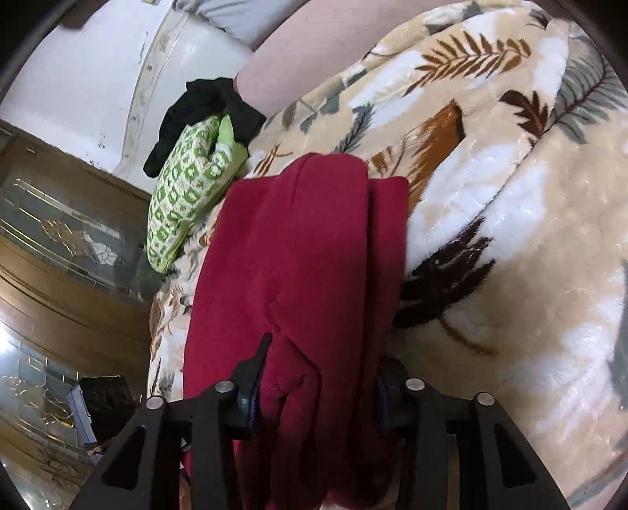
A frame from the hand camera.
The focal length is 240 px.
Determine whether the spot at (468, 246) is located at a distance greater than 7 inches from the camera.
No
how far away is the spot at (184, 94) from the spot at (135, 124)
I need it in inches.
21.8 inches
Tell me how far into the scene the spot at (439, 268) sits, measured from the camera. I need it in inches.
4.6 inches
Distance from the spot at (192, 408) to the spot at (468, 246) (inches)?
5.7 inches
